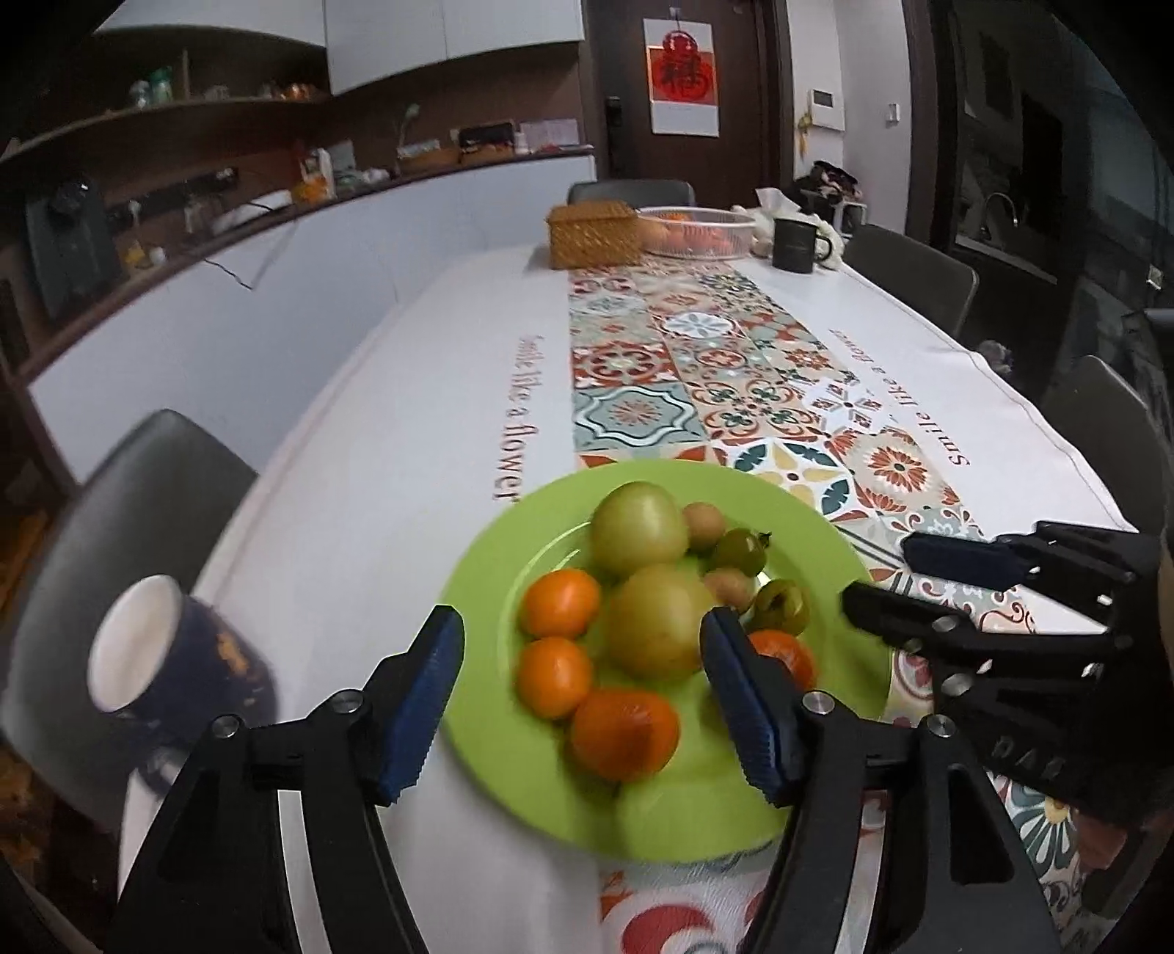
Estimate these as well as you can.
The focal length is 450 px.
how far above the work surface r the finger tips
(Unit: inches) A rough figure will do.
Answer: ~3 in
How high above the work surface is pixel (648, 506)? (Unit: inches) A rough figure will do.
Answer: ~2 in
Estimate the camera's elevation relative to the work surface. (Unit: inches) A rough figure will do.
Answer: ~8 in
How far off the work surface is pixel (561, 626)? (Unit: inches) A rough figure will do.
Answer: ~1 in
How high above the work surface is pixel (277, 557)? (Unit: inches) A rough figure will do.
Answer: ~0 in
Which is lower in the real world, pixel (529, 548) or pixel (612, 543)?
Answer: pixel (529, 548)
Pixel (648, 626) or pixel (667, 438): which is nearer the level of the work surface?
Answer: pixel (667, 438)
